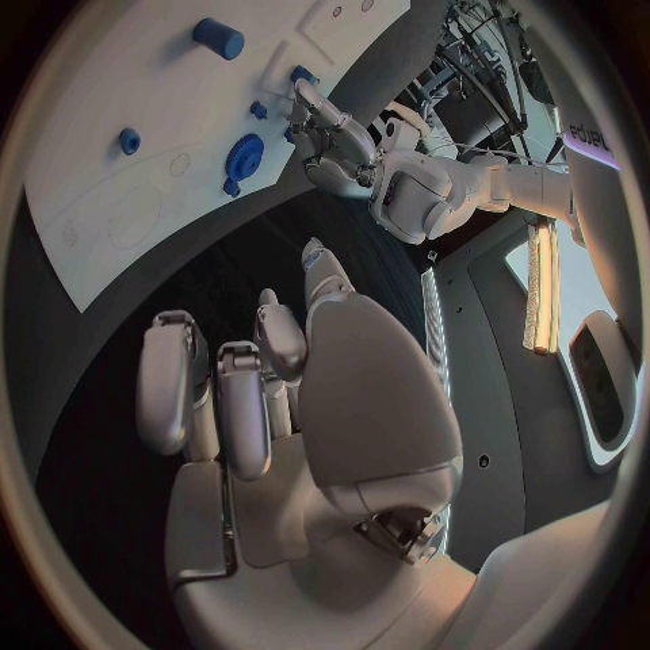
The range from the camera to the surface at [480, 332] is 1.39m.
Between the surface at [339, 252] and the surface at [417, 314], the more distant from the lens is the surface at [417, 314].
The camera is separated from the surface at [214, 221] by 0.29m.
In the real scene, the surface at [480, 332] and the surface at [209, 217] are separated by 2.12m, point to point.
The surface at [356, 280] appears at a camera distance of 1.31m.
Between the surface at [481, 377] and the surface at [209, 217], the more distant from the lens is the surface at [481, 377].
As the crow flies, the surface at [481, 377] to the surface at [356, 280] is 1.28m.
